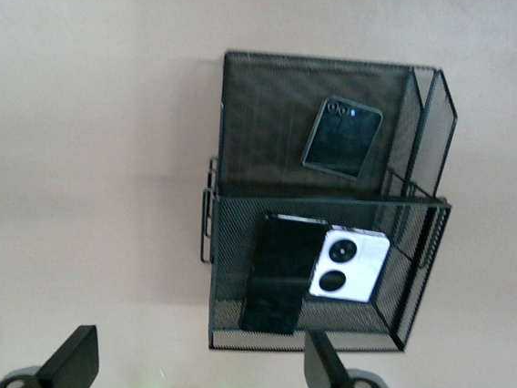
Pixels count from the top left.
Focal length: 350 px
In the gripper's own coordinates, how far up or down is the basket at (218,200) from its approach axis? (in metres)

Up by 0.045 m

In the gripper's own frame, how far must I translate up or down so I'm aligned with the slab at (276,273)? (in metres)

Down by 0.042 m

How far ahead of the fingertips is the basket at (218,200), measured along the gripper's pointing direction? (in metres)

Approximately 0.194 m

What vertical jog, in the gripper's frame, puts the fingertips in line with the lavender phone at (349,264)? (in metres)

Down by 0.031 m

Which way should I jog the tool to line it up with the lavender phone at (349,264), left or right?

Right

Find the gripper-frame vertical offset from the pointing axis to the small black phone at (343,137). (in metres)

Up by 0.114 m

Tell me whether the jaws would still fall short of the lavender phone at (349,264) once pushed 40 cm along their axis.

No

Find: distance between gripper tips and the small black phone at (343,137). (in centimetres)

Approximately 33.3 cm

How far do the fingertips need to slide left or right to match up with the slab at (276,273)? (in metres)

Right by 0.068 m

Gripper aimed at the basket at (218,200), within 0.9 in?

No

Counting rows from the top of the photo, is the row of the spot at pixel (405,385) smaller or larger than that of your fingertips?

Larger

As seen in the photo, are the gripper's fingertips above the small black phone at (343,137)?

No

